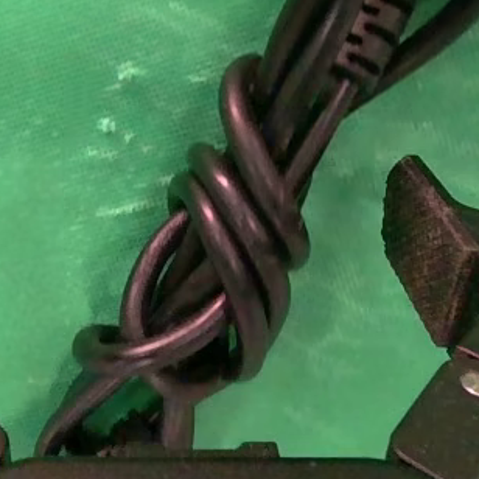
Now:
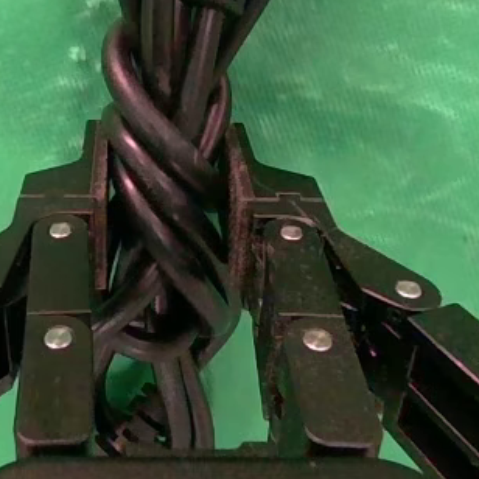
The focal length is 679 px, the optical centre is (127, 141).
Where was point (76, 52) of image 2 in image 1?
[106, 123]
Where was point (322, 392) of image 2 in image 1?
on the gripper
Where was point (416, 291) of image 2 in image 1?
on the gripper
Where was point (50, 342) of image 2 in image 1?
on the gripper
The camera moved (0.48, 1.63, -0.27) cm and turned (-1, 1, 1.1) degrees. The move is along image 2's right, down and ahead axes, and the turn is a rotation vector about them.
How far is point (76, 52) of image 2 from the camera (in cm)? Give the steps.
In image 1: (106, 123)
Lens distortion: small
Without the rotation = (106, 123) rotated by (1, -1, -1.1) degrees = (94, 112)
Shift in y = 112 - 52 = 60 px
Pixels from centre = 112 - 141 = -29 px
Depth = (focal length * move down - pixels from centre * move ahead) / shift = (679 * 1.63 - (-29) * (-0.27)) / 60 = (1106.77 - 7.83) / 60 = 1098.94 / 60 = 18.3 cm
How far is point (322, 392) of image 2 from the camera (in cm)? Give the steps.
In image 1: it moves with the camera, so can't triangulate
Depth: about 8.6 cm
